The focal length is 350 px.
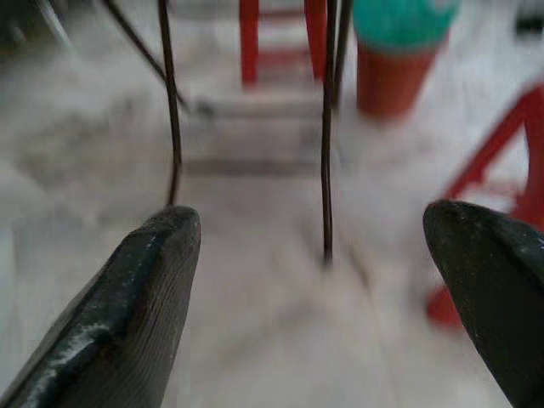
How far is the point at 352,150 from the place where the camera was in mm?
985

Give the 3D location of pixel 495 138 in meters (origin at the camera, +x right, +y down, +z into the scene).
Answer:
(0.397, -0.103, 0.598)

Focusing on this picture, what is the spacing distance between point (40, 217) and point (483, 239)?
1100mm

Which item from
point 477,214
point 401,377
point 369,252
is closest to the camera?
point 477,214

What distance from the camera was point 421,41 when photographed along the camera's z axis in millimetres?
829

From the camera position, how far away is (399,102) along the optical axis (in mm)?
948

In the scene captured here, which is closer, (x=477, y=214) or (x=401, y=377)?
(x=477, y=214)

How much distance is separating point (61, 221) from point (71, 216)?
0.028 m

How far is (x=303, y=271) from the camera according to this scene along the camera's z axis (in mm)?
820

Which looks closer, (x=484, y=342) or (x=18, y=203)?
(x=484, y=342)

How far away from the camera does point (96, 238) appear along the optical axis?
889 millimetres

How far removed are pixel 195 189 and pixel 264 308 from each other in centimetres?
37.7

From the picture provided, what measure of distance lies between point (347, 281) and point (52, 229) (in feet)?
2.553

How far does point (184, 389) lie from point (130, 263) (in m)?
0.782

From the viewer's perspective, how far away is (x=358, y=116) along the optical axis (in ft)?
3.468

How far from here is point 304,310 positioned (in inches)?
30.76

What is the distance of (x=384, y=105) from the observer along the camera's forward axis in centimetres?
96.3

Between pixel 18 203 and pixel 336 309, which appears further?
pixel 18 203

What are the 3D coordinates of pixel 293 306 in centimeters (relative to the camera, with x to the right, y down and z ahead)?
(5.7, 24.8, 78.7)

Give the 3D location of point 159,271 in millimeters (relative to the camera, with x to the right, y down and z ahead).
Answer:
(-21, 14, 66)

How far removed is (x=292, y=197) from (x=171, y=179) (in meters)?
0.339

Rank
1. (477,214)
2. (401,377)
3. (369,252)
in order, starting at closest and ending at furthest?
(477,214)
(401,377)
(369,252)

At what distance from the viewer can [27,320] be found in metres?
0.816
